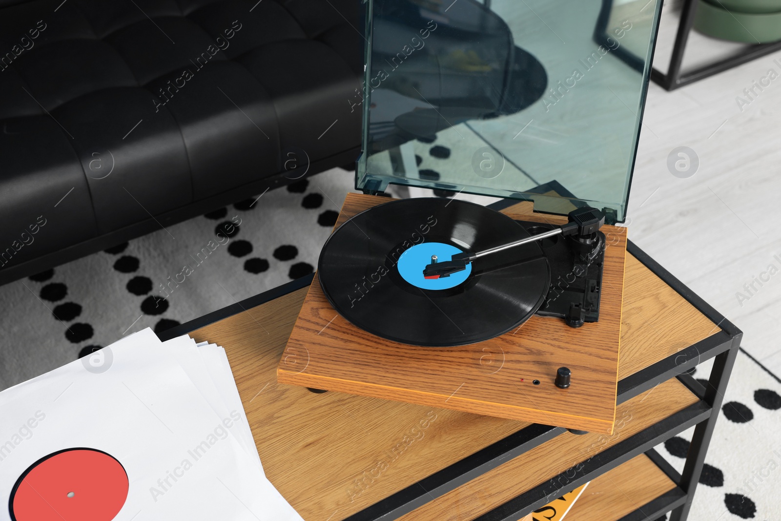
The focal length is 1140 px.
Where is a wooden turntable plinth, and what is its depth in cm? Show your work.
Location: (473, 364)
Endpoints: (286, 351), (616, 358)
Apparent size = √((616 - 286)² + (358 - 351)²) = 330 px
Actual size ≈ 40.8 cm
Distance = focal length · actual size / apparent size = 1140 · 40.8 / 330 = 140.9 cm
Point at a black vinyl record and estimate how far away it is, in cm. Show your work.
Location: (418, 306)
Endpoints: (318, 265), (549, 281)
Apparent size = √((549 - 318)² + (281 - 265)²) = 232 px
Actual size ≈ 29.9 cm
Distance = focal length · actual size / apparent size = 1140 · 29.9 / 232 = 146.9 cm
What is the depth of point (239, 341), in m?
1.60
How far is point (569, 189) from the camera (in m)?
1.64
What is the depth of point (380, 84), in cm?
161.2
